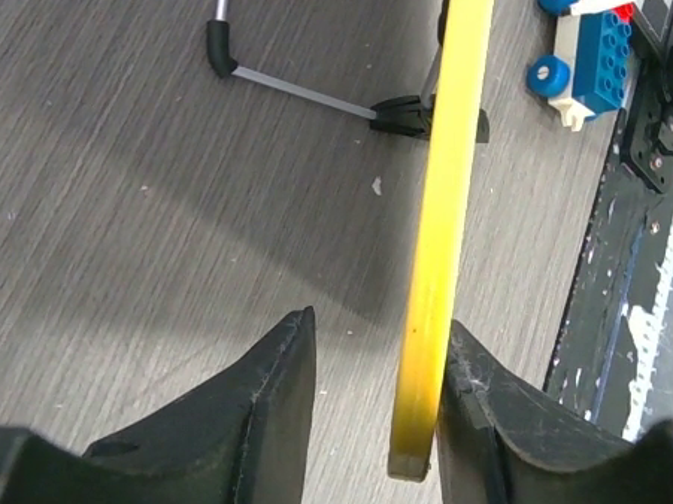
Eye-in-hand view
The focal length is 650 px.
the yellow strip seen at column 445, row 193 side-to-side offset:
Right by 0.5 inches.
